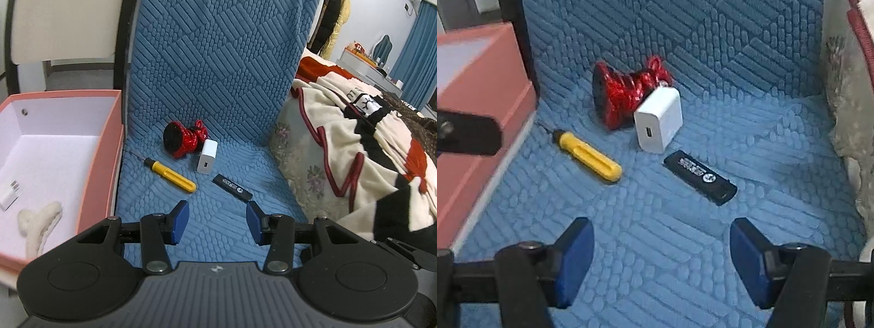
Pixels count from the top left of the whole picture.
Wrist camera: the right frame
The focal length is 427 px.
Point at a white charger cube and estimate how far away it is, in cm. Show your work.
Position in the image: (658, 120)
Edges: (655, 88), (662, 153)
Size in pixels = sqrt((662 - 655)^2 + (153 - 88)^2) = 65 px
Real size: about 7.0 cm
Distance from the camera = focal length * real size / size in pixels = 427 * 7.0 / 65 = 46.0 cm
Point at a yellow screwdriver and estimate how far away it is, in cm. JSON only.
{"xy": [589, 155], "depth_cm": 44.1}
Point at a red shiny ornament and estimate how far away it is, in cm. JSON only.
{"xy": [629, 93], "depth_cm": 46.6}
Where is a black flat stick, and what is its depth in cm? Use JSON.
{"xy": [701, 177], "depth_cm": 40.3}
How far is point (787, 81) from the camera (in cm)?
50.0
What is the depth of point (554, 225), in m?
0.380
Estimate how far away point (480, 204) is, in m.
0.421
